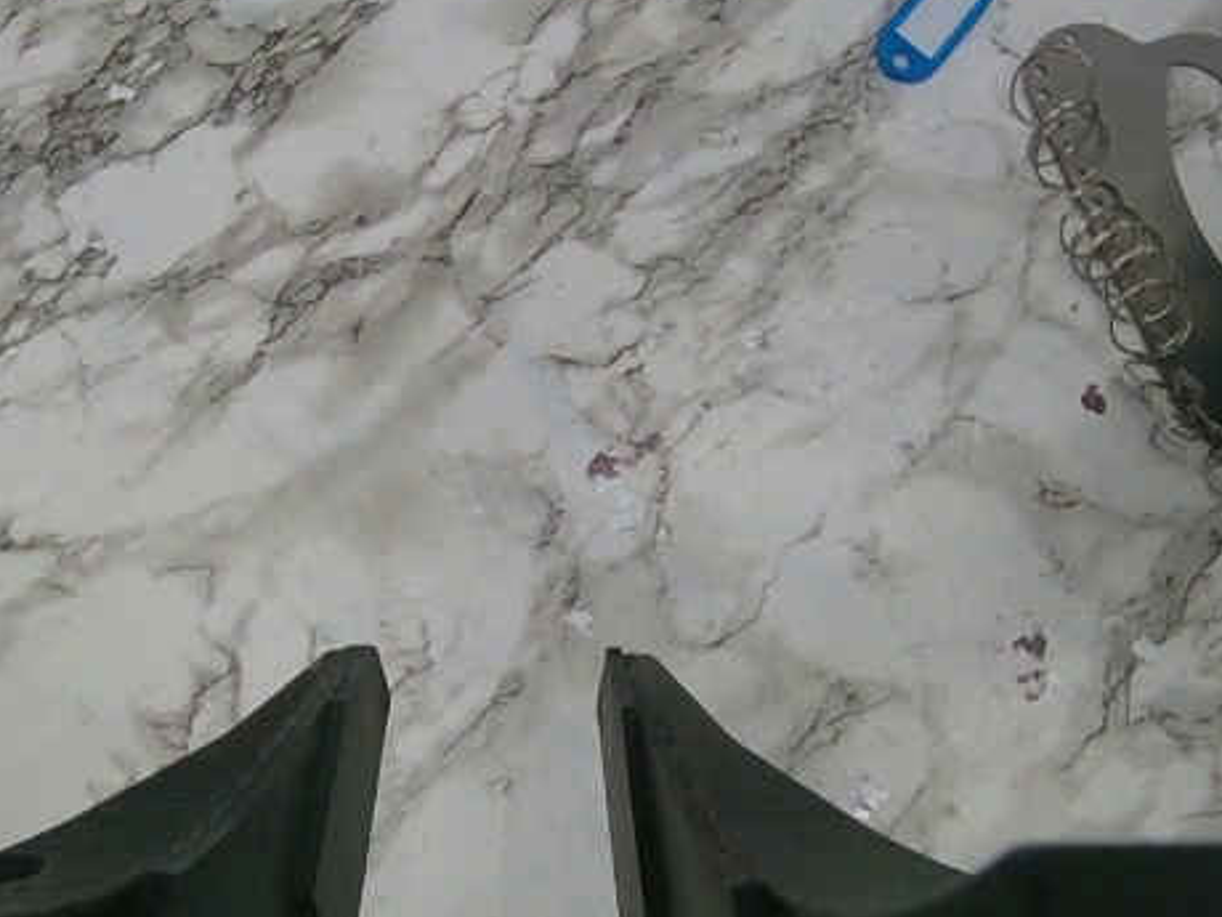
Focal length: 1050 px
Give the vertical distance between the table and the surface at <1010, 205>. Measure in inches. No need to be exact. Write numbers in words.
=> Zero inches.
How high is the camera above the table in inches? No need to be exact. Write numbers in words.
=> Twelve inches.
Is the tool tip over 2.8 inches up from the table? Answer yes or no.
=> Yes.
